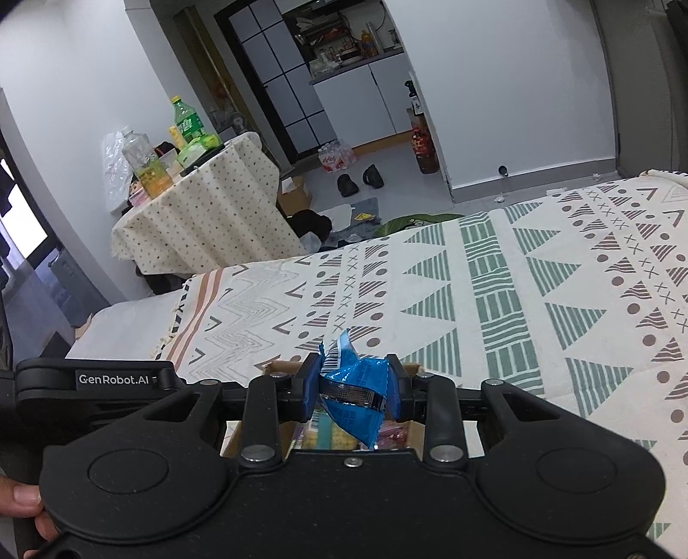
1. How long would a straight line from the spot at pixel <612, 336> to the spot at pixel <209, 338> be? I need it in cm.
65.5 centimeters.
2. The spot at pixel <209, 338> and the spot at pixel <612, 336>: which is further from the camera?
The spot at pixel <209, 338>.
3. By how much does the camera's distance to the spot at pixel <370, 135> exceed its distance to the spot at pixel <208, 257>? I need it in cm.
166.1 centimeters.
